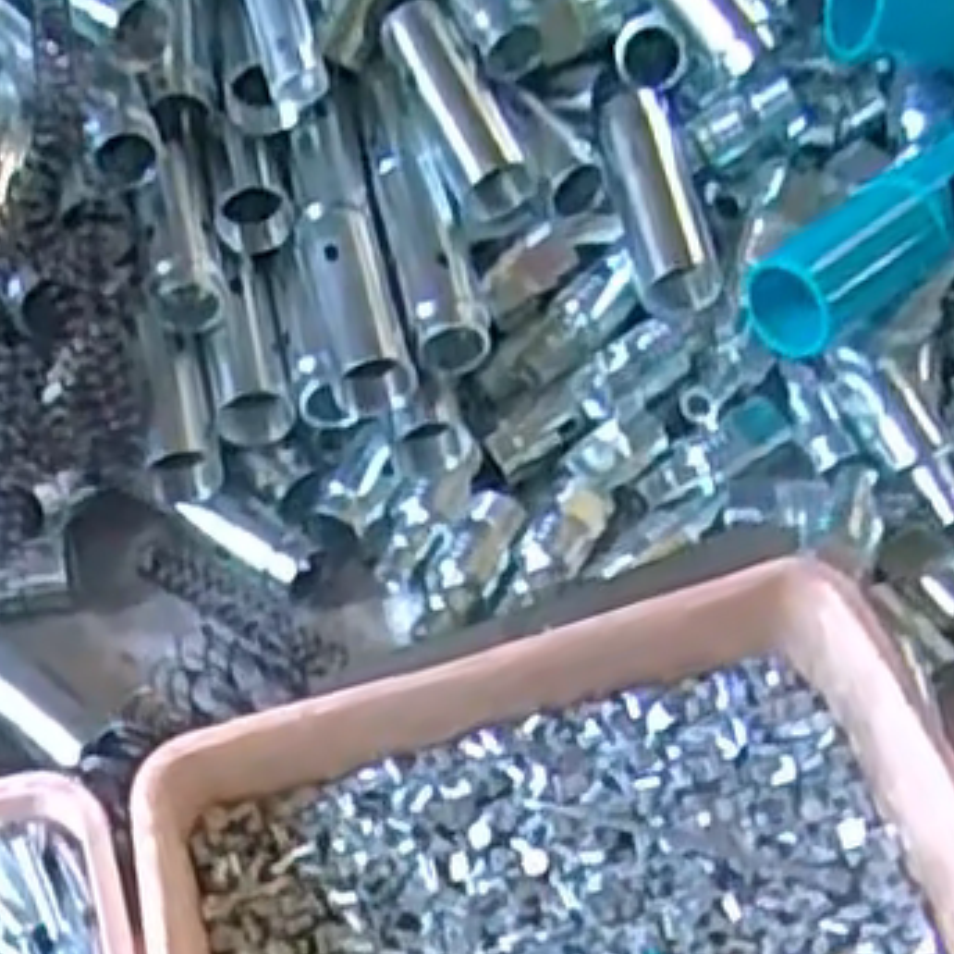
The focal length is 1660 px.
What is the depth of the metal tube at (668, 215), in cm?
50.1
